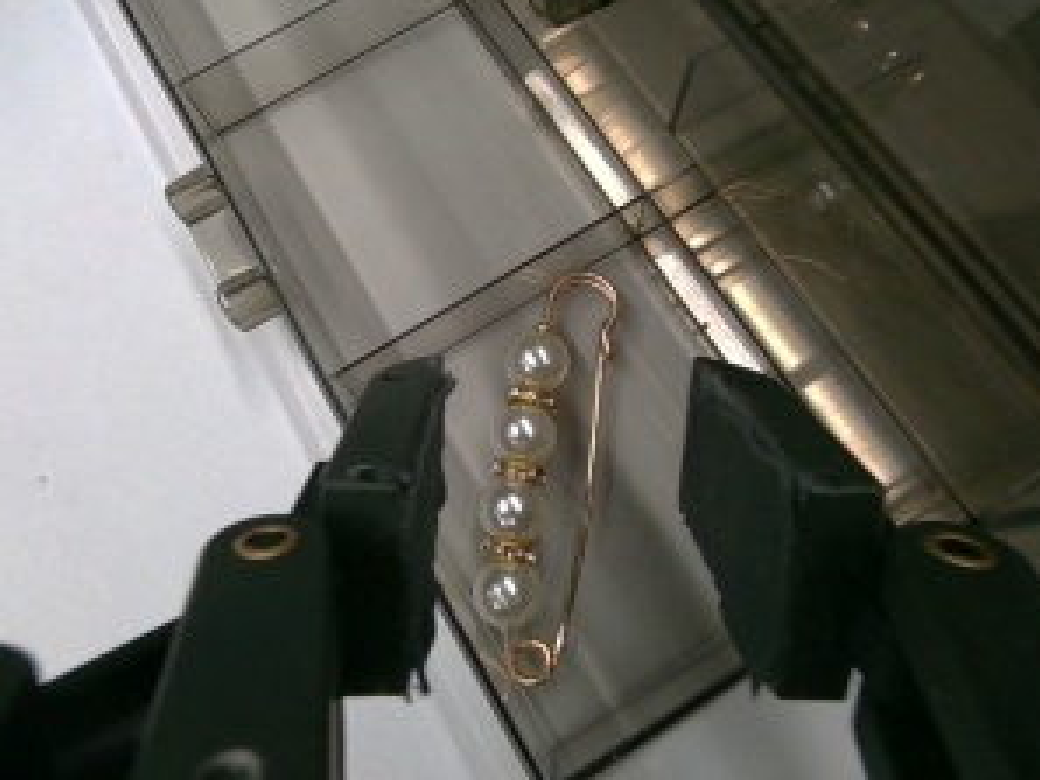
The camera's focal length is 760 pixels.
Input: The pearl hairpin located at column 509, row 596 length, in centimetres?
Output: 7.5
Input: the pearl hairpin located at column 509, row 596, width
I need it in centimetres.
Output: 1.9
